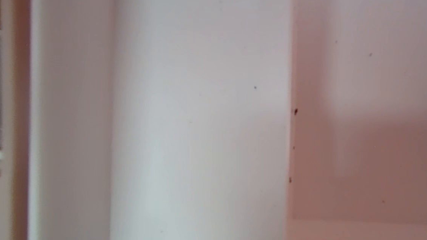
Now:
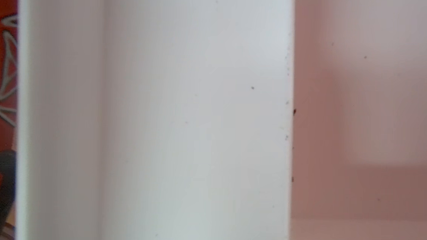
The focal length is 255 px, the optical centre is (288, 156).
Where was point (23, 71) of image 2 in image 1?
moved
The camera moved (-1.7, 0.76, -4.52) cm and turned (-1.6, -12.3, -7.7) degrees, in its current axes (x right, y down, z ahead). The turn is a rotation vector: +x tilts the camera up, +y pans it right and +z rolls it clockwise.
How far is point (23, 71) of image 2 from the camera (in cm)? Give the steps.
Match in image 1: it moved, so can't triangulate
Estimated depth ≈ 7.4 cm
